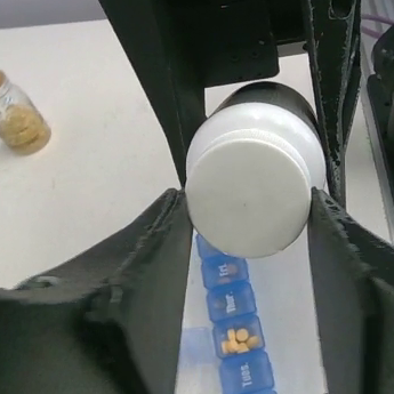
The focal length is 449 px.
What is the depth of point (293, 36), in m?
0.21
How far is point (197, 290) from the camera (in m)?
0.40
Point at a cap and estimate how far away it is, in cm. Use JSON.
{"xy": [250, 190], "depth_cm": 13.5}
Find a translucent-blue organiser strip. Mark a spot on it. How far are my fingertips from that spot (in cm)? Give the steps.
Where the fingertips would meet: at (250, 201), depth ≈ 14.9 cm
Translucent-blue organiser strip: at (229, 305), depth ≈ 36.6 cm
Ahead = object depth − fingertip depth = 36.6 − 14.9 = 21.7 cm
Right of the fingertips ≈ -1.7 cm
Down from the fingertips ≈ 11.2 cm
Distance = √(ahead² + right² + down²) = √(21.7² + (-1.7)² + 11.2²) = 24.5 cm
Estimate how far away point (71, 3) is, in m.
0.68
